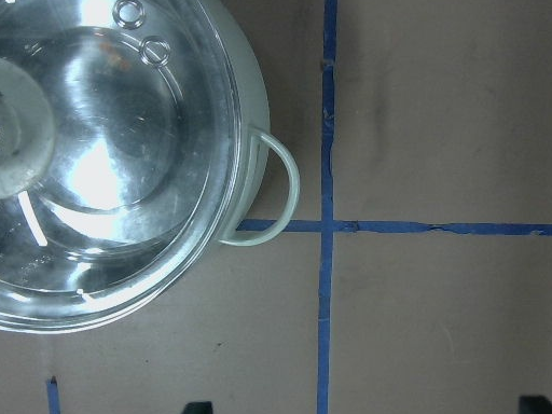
1. Of the side handle at x=293, y=176 or the lid at x=107, y=164, which one would someone be wrong to call the one on the left in this photo?
a. the side handle
b. the lid
a.
2. If the side handle at x=293, y=176 were exchanged with the lid at x=107, y=164, would the side handle at x=293, y=176 have to travel rightward in the camera's view?
a. no
b. yes
a.
